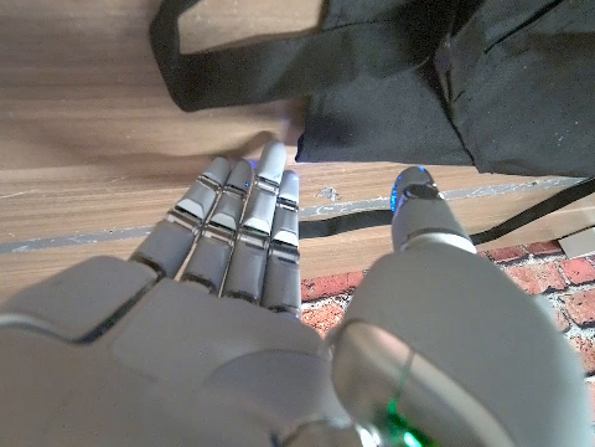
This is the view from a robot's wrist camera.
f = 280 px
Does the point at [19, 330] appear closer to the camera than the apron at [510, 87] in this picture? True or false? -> true
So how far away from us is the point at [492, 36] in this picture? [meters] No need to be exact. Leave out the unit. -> 0.14
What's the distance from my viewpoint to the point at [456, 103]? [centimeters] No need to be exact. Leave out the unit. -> 17
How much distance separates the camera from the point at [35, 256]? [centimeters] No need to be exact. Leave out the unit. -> 19
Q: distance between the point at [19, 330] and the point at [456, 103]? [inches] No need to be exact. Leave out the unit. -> 8
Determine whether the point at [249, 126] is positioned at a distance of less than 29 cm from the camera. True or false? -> true
